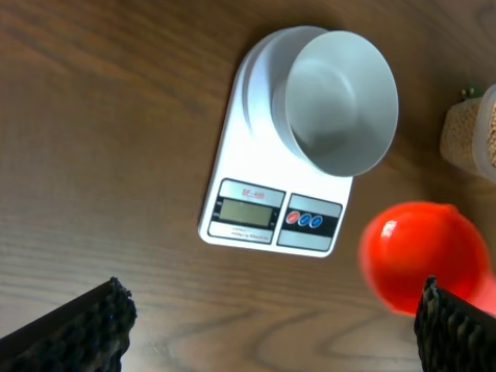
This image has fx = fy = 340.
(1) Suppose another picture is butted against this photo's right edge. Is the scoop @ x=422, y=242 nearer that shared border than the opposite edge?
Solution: yes
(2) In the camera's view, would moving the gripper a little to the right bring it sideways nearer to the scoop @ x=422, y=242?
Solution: yes
